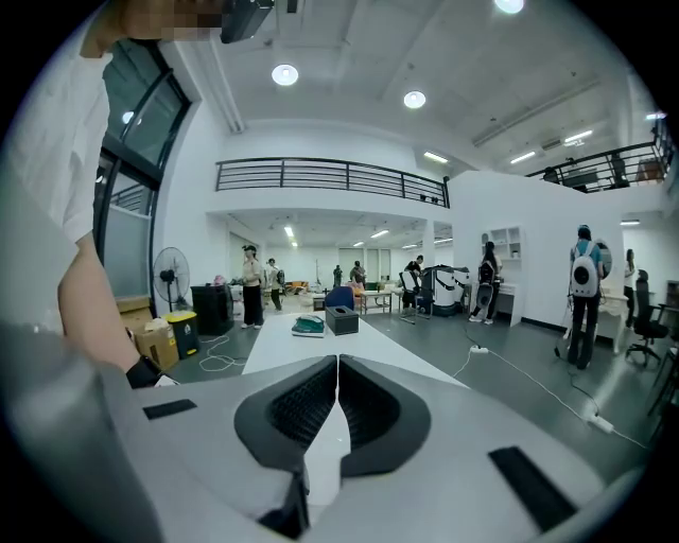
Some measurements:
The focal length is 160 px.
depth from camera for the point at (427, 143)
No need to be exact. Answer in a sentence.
That's 3.8 metres.
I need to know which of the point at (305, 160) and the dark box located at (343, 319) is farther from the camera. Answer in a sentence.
The point at (305, 160) is farther.
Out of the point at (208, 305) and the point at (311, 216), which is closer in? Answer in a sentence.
That would be the point at (208, 305).
